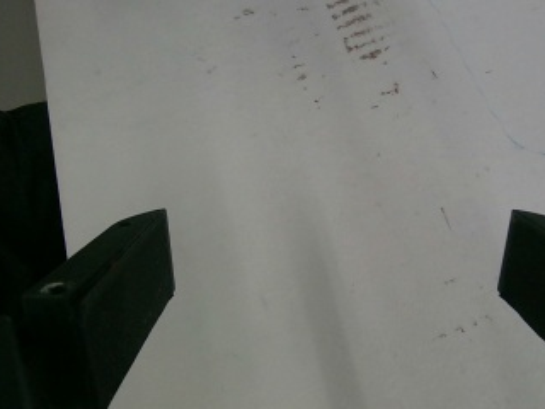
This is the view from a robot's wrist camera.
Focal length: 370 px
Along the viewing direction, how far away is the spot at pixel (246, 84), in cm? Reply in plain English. The spot at pixel (246, 84) lies at roughly 27.3 cm from the camera.
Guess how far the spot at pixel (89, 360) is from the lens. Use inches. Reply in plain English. From the lens, the spot at pixel (89, 360) is about 2.5 in away.
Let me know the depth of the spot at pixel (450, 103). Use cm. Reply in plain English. Seen from the camera, the spot at pixel (450, 103) lies at a depth of 25.1 cm.
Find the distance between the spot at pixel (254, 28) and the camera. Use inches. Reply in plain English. The z-distance from the camera to the spot at pixel (254, 28) is 11.3 in.
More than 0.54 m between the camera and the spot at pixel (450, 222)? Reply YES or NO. NO
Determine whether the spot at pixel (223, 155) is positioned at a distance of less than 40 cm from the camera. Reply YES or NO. YES
